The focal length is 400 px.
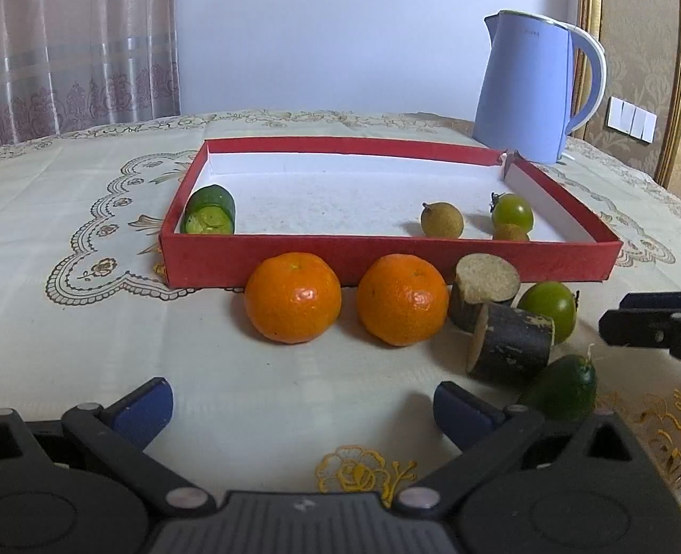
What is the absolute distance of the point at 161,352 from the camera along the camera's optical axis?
6.58 inches

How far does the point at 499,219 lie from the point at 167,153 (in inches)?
14.02

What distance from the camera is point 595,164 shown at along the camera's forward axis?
0.622 m

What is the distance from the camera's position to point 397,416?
0.152 m

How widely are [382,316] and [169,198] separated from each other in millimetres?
226

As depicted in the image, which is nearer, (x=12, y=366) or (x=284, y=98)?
(x=12, y=366)

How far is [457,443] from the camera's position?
11.8 centimetres

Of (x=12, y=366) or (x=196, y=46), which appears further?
(x=196, y=46)

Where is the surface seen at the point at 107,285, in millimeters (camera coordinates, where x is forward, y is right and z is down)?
(203, -135, 4)

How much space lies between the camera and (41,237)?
0.792 feet

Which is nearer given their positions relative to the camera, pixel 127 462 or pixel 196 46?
pixel 127 462

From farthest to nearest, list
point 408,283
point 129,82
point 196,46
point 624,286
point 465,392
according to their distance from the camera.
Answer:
1. point 196,46
2. point 129,82
3. point 624,286
4. point 408,283
5. point 465,392

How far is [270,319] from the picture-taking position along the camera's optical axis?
168 mm

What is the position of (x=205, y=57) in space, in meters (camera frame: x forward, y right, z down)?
(1.105, -0.427, -0.729)

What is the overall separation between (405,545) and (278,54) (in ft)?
4.202

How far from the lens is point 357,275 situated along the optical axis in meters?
0.216

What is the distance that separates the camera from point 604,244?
0.776 ft

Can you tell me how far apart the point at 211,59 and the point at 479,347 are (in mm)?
1290

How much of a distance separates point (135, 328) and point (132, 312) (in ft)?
0.044

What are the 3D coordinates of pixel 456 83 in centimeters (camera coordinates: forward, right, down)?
(106.2, 36.0, -58.3)

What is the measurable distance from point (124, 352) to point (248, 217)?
0.476 ft

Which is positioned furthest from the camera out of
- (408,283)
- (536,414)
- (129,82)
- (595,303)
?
(129,82)

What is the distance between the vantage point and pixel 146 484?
5.9 cm
